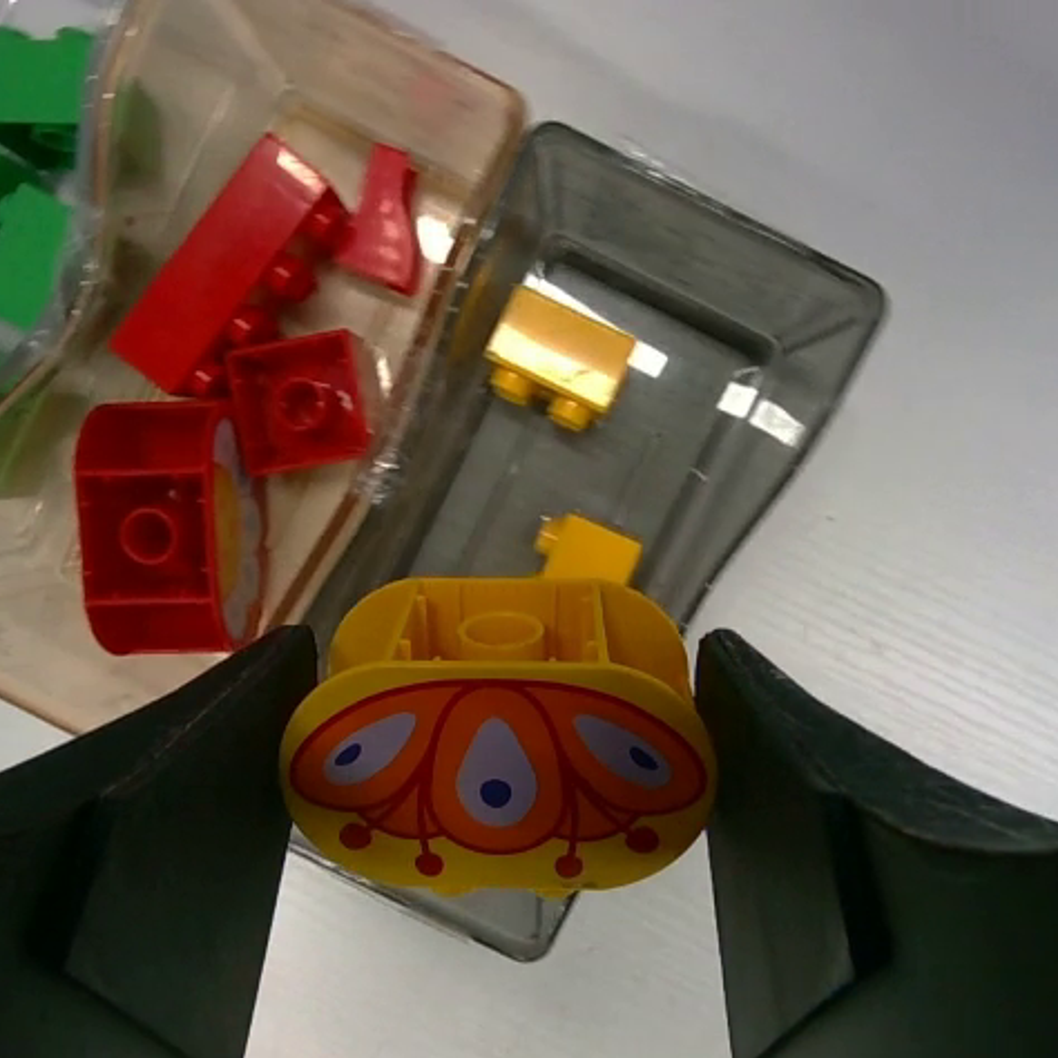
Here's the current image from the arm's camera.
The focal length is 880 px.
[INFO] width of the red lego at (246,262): 0.029 m
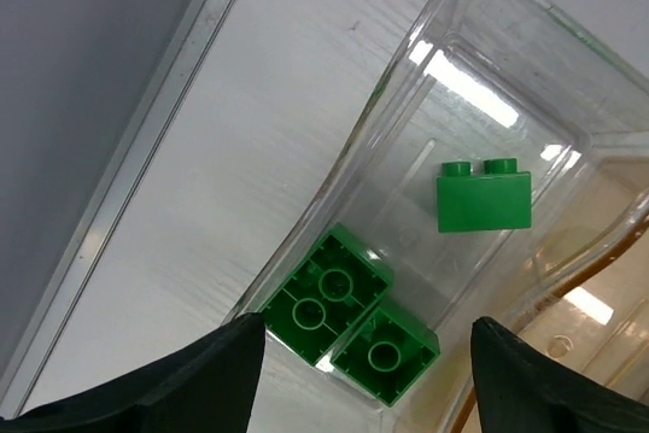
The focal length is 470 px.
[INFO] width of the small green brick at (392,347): 0.030 m
